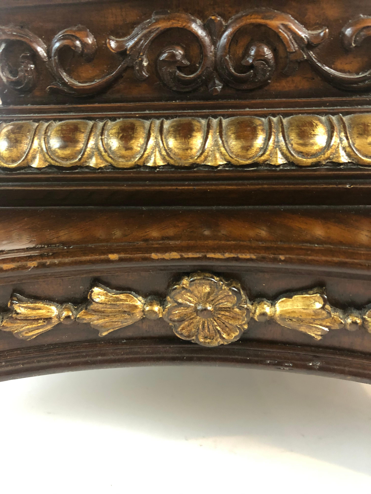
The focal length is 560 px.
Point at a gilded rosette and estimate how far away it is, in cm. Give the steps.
Location: (208, 310)
Edges: (166, 302), (249, 318)
Apparent size = sqrt((249 - 166)**2 + (318 - 302)**2) = 85 px
Actual size ~ 4.5 cm
Depth = focal length * actual size / apparent size = 560 * 4.5 / 85 = 29.6 cm
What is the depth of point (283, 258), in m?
0.27
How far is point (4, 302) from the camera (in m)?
0.30
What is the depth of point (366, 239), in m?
0.28
